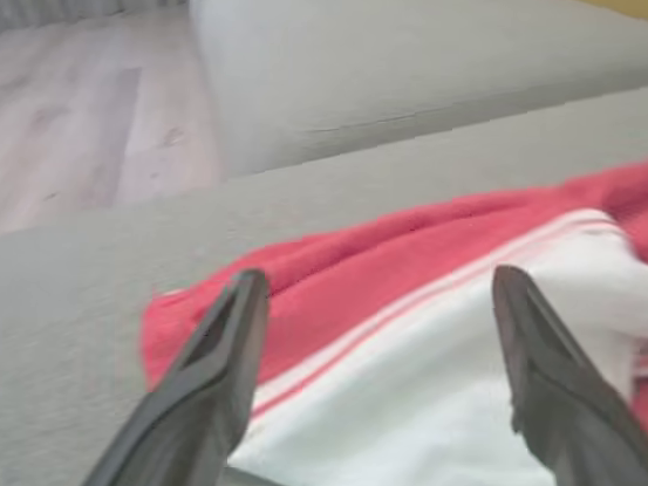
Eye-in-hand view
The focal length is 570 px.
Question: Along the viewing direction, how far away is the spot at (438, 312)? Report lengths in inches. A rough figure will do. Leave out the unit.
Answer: 7

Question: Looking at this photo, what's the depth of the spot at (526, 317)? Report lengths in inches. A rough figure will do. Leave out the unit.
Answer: 3

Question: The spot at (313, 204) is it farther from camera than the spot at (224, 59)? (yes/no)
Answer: no

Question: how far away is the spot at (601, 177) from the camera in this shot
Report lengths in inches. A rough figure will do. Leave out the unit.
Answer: 9

